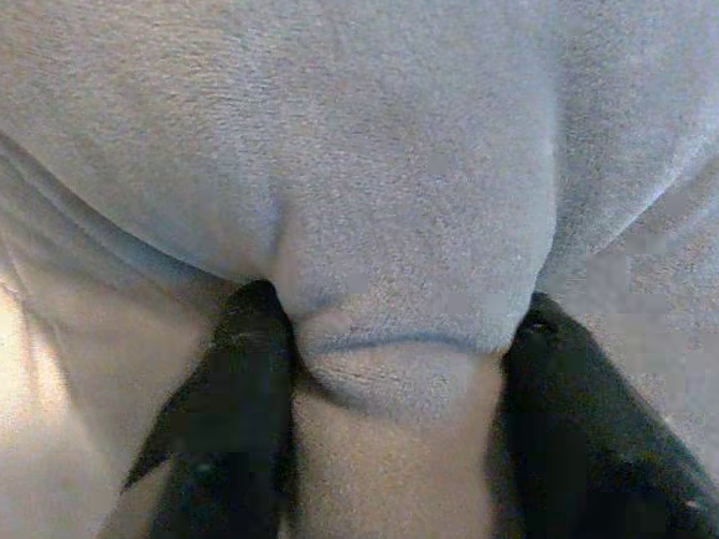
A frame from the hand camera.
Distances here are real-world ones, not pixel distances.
distance between point (78,169) and point (384,529)	7 centimeters
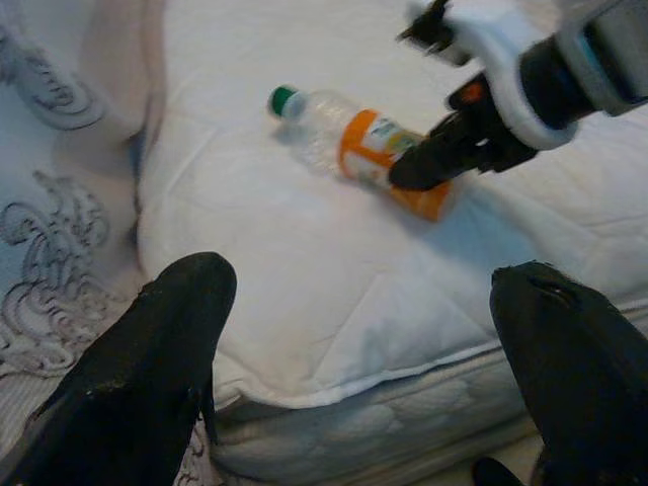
distance between the bottle seen at (345,136) and point (464,19)	15 centimeters
